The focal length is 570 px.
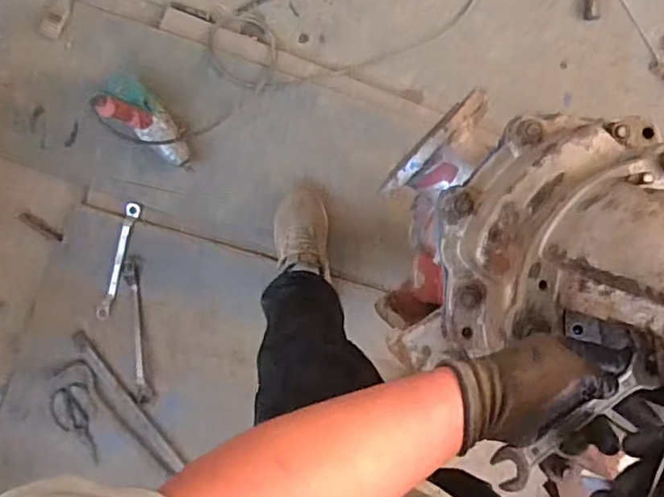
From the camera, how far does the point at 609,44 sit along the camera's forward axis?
4.210 ft

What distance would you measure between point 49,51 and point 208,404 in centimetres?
88.2

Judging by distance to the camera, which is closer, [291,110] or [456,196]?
[456,196]

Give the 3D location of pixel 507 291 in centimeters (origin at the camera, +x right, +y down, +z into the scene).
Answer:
(18.3, 4.3, 58.1)

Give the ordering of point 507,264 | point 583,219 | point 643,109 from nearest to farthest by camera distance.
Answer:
point 583,219 < point 507,264 < point 643,109

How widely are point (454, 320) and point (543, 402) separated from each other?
214mm

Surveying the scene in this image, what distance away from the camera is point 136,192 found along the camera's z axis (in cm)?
136.2

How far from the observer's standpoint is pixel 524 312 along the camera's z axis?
1.819 feet

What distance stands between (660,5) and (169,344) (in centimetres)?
140.4

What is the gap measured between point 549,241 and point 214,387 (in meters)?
0.965

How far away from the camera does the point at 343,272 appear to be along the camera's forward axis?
1.343 metres

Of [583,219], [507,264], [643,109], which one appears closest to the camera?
[583,219]

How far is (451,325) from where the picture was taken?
65.9 cm

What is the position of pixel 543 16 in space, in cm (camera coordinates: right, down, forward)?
(51.1, -56.0, 128.7)

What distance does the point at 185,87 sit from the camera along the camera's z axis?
1333 mm

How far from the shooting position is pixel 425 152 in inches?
28.81

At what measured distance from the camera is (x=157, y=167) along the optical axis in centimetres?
135.8

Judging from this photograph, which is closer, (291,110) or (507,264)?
(507,264)

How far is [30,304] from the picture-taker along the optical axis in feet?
4.672

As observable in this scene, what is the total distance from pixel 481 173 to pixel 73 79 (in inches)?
44.31

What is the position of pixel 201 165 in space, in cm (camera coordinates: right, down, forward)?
(-28.8, -19.4, 134.1)

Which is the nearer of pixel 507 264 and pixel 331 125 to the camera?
pixel 507 264

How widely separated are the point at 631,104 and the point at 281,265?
91.2 centimetres
